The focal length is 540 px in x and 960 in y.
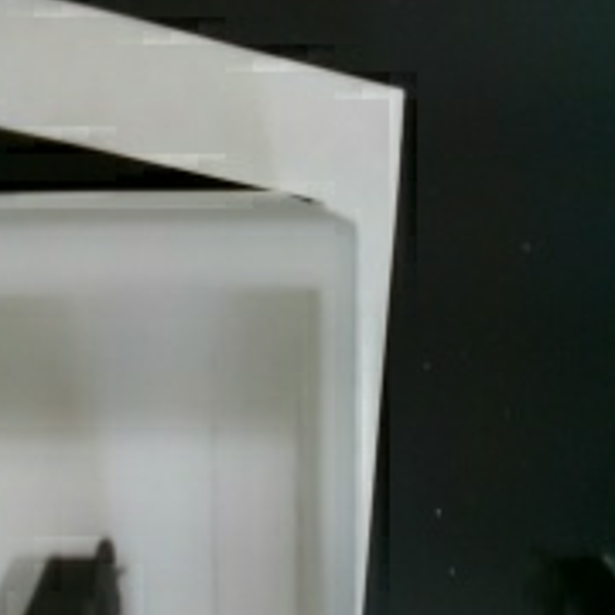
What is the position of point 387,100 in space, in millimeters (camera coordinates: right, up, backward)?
(22, 32, -148)

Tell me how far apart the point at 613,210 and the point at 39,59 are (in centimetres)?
18.4

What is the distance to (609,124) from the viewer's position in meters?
0.190

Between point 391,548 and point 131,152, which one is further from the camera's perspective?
point 391,548

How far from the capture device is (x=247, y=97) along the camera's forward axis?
143 mm

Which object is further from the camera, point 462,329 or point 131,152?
point 462,329

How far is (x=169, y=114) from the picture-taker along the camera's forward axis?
141 mm

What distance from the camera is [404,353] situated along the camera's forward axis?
0.607 feet

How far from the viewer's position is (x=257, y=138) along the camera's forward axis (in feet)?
0.474

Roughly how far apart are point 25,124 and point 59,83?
0.011 meters

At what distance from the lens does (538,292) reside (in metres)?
0.190

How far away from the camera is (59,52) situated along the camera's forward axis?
0.446 ft

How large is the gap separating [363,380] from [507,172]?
8.1 cm

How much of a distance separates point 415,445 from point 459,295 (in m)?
0.033

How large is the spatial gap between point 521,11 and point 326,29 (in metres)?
0.065

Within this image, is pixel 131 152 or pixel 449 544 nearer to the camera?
pixel 131 152

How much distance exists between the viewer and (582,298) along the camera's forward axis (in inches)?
7.59

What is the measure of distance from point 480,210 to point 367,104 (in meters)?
0.057

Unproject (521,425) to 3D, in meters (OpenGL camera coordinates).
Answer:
(0.075, -0.023, -0.193)

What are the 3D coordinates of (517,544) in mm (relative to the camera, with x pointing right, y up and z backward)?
(75, -48, -196)

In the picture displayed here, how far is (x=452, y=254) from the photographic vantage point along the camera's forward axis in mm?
185
